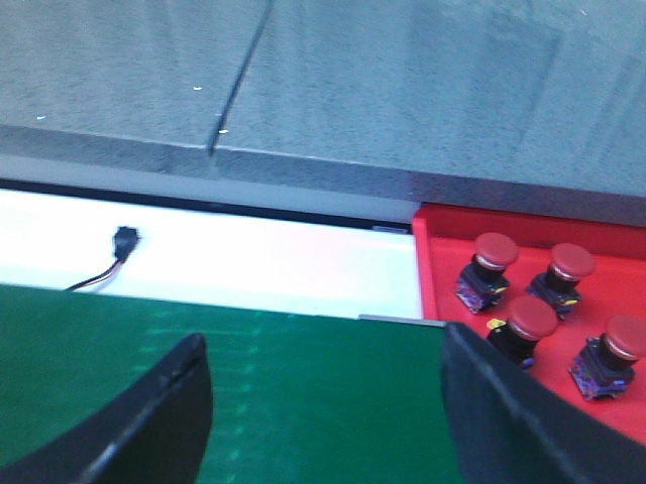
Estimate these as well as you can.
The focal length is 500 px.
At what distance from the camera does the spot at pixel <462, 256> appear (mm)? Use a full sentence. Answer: In camera coordinates, the spot at pixel <462, 256> has a depth of 533 millimetres.
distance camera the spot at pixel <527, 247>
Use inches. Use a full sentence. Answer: The z-distance from the camera to the spot at pixel <527, 247> is 21.6 inches.
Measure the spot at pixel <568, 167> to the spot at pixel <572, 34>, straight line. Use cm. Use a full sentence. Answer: In the real scene, the spot at pixel <568, 167> and the spot at pixel <572, 34> are separated by 38.6 centimetres, point to point.
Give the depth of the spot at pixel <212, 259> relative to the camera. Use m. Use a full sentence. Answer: The range from the camera to the spot at pixel <212, 259> is 0.506 metres.
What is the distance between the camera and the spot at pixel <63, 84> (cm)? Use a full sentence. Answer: From the lens, the spot at pixel <63, 84> is about 55.1 centimetres away.
